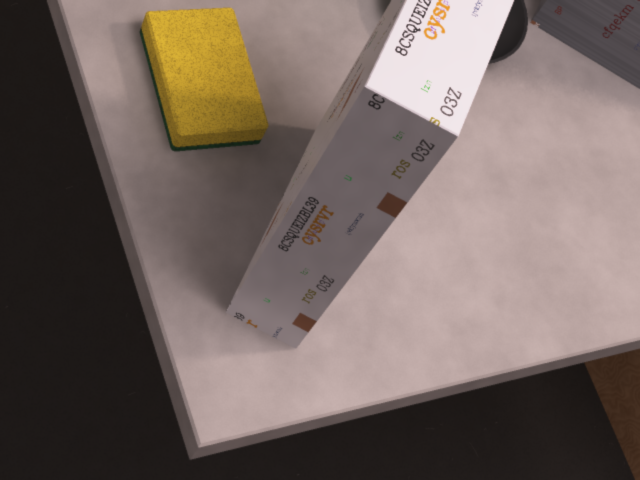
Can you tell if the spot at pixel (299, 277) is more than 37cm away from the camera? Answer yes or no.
Yes
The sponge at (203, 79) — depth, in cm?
About 102.7cm
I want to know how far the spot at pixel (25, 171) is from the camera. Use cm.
About 203.6cm
